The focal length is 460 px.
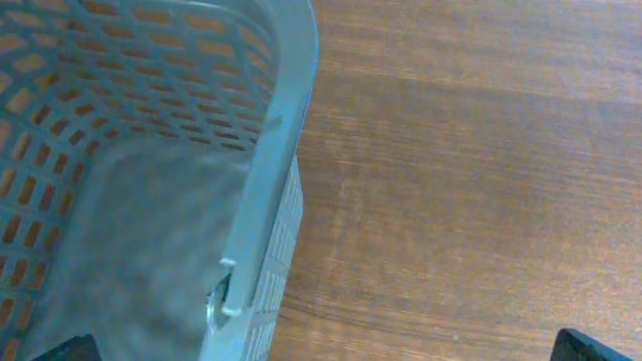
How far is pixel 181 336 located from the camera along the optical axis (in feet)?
1.39

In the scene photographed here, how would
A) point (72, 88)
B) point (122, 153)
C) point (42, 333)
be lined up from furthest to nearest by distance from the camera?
point (122, 153), point (42, 333), point (72, 88)

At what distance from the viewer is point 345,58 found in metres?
0.53

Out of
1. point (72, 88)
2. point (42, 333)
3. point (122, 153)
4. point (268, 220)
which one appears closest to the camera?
point (268, 220)

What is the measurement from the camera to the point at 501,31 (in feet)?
1.68

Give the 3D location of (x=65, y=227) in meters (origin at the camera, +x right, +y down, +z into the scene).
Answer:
(-0.257, 0.047, 0.458)

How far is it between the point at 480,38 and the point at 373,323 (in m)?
0.33

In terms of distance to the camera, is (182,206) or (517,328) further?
(182,206)

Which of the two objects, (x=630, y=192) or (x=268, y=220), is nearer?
(x=268, y=220)

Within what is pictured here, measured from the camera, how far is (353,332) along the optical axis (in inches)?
17.17

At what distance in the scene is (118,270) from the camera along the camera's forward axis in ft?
1.48

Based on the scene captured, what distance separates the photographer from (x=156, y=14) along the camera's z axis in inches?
10.74

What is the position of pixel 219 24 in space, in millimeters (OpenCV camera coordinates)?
(-61, -93, 277)

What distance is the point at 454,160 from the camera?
1.556ft

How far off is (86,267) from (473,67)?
0.46m

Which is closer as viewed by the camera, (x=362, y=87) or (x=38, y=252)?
(x=38, y=252)

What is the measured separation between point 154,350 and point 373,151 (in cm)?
29.3

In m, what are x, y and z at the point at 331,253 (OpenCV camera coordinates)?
(0.011, 0.075, 0.461)

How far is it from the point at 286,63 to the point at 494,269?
329 mm

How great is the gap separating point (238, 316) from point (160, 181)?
33.0 cm

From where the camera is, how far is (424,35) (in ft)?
1.71

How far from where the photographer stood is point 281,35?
20.7 centimetres

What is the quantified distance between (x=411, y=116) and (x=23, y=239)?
1.298ft
